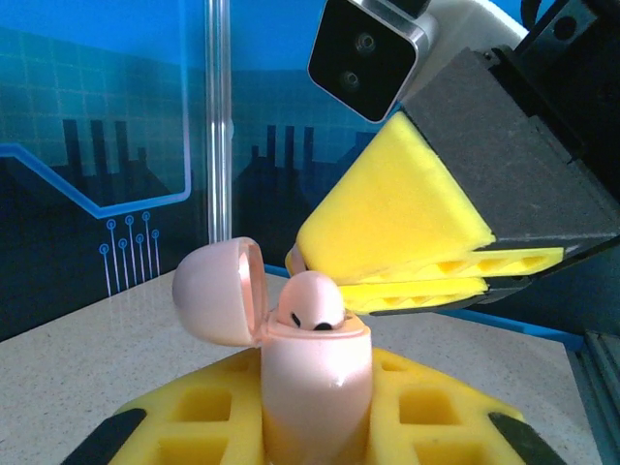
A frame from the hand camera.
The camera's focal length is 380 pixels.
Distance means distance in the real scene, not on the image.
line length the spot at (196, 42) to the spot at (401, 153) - 796 millimeters
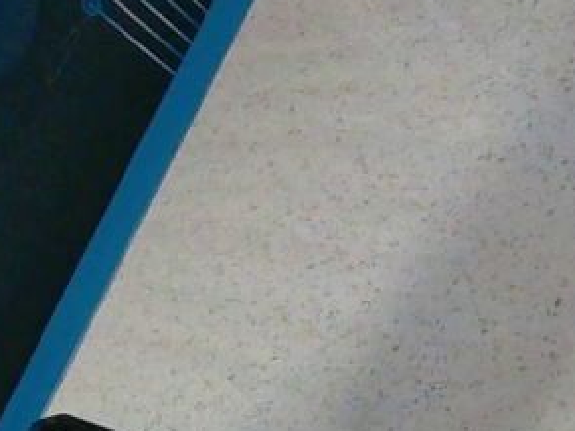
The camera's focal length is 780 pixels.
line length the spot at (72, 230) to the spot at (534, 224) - 455 millimeters
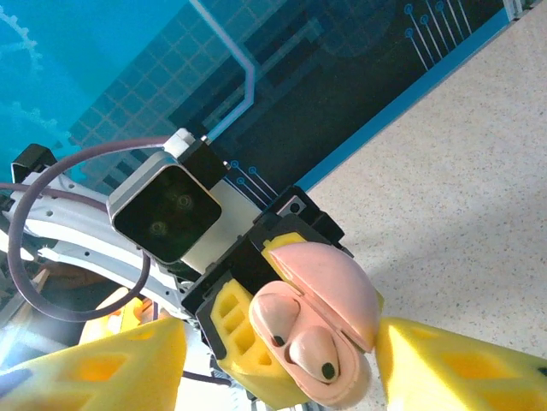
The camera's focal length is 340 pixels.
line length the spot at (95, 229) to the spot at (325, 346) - 314 millimeters
